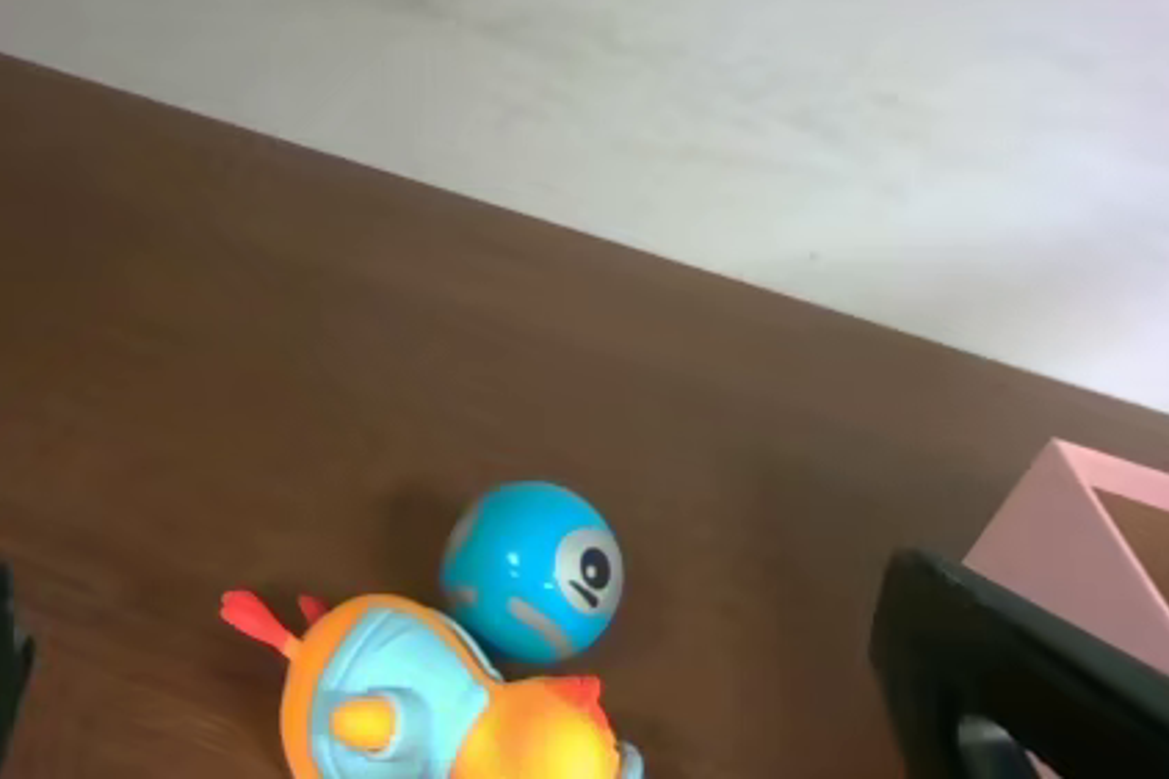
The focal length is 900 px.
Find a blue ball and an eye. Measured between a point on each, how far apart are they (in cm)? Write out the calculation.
Blue ball: pixel (531, 556), depth ≈ 27.6 cm
Eye: pixel (587, 556), depth ≈ 27.9 cm
Offset in the image plane ≈ 1.7 cm
Depth offset = 27.9 − 27.6 = 0.3 cm
Straight-line distance = √(offset in the image plane² + depth offset²) = √(1.7² + 0.3²) = 1.7 cm
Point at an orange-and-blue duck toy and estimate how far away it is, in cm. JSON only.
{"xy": [404, 711], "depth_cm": 22.2}
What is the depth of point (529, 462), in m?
0.399
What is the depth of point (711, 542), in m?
0.381
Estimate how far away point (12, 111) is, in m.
0.586
